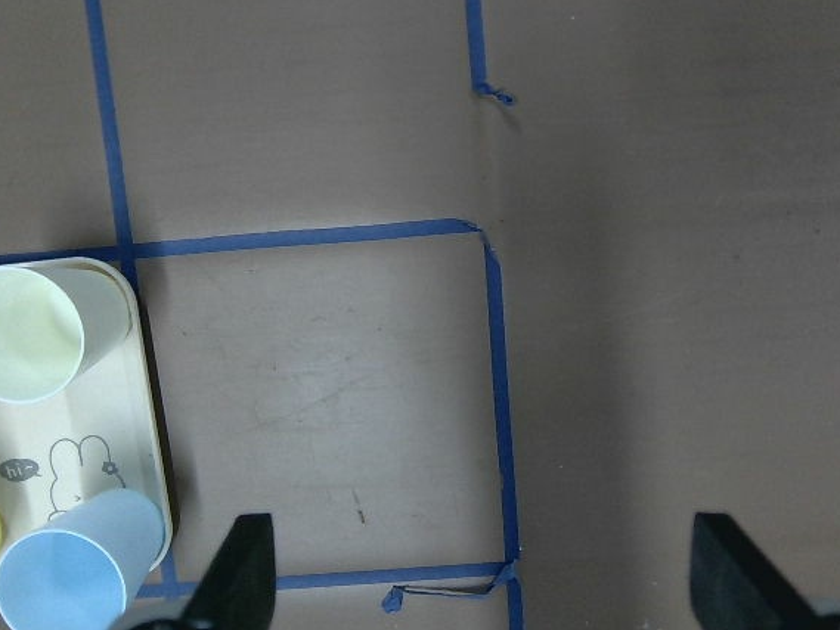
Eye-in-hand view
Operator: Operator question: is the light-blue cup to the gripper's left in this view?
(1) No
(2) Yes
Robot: (2) Yes
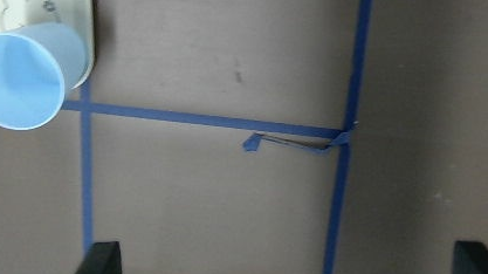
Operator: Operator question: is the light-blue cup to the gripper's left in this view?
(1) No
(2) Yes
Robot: (2) Yes
